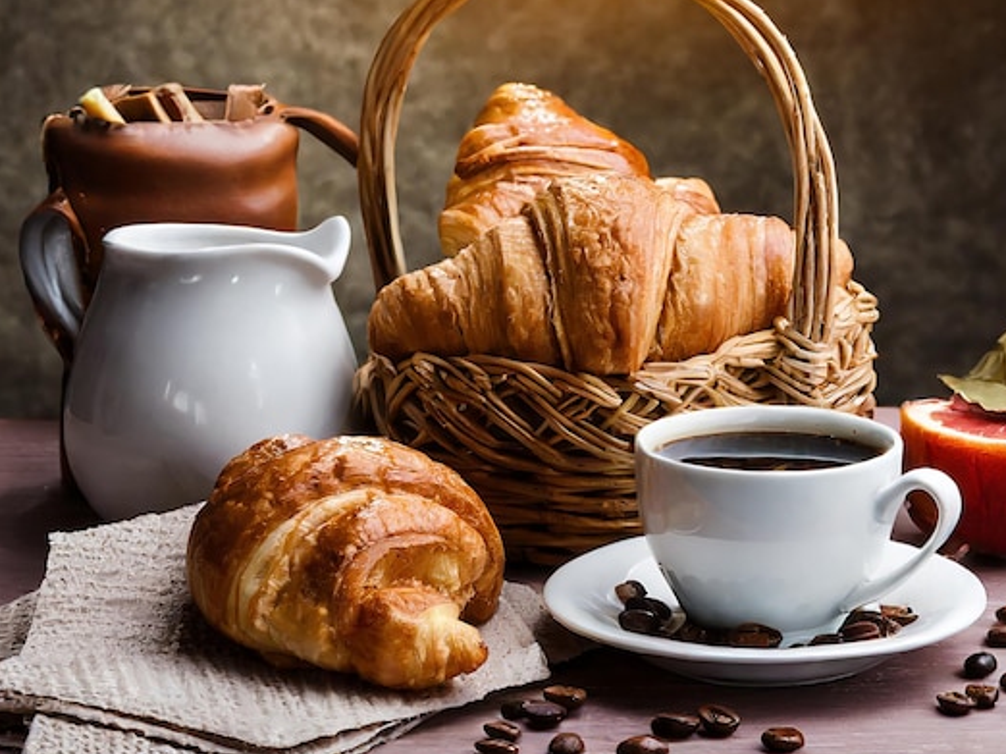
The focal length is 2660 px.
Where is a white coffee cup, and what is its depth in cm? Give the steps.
Location: (781, 521)
Edge pixels: (642, 513), (951, 529)
Apparent size = sqrt((951 - 642)**2 + (529 - 513)**2) = 309 px
Actual size ~ 10.1 cm
Depth = focal length * actual size / apparent size = 2660 * 10.1 / 309 = 86.9 cm
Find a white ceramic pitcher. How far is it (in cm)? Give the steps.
Location: (199, 355)
Edge pixels: (68, 459), (349, 236)
Apparent size = sqrt((349 - 68)**2 + (459 - 236)**2) = 359 px
Actual size ~ 13.5 cm
Depth = focal length * actual size / apparent size = 2660 * 13.5 / 359 = 100.0 cm
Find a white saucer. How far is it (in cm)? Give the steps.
Location: (754, 668)
Edge pixels: (550, 610), (966, 625)
Apparent size = sqrt((966 - 550)**2 + (625 - 610)**2) = 416 px
Actual size ~ 13.8 cm
Depth = focal length * actual size / apparent size = 2660 * 13.8 / 416 = 88.2 cm
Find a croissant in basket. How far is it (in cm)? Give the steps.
Location: (596, 280)
Edge pixels: (372, 311), (847, 249)
Apparent size = sqrt((847 - 372)**2 + (311 - 249)**2) = 479 px
Actual size ~ 17.4 cm
Depth = focal length * actual size / apparent size = 2660 * 17.4 / 479 = 96.6 cm
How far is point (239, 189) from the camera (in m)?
1.056
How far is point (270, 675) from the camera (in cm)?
86.4
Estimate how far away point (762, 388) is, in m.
0.984
